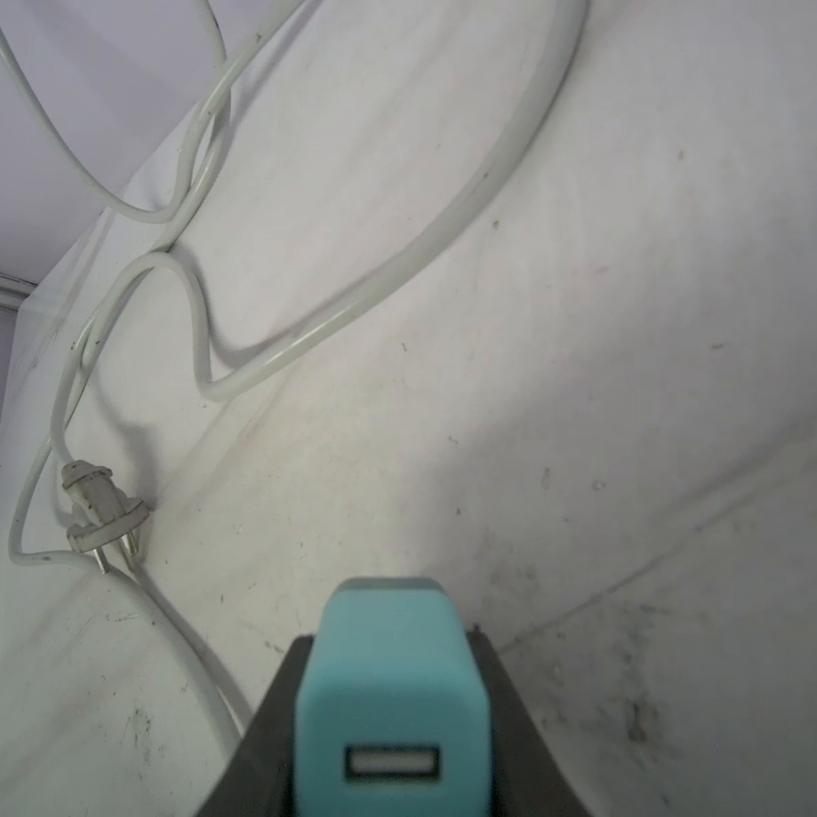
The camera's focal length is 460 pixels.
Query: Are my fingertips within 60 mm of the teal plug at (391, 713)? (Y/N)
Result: Y.
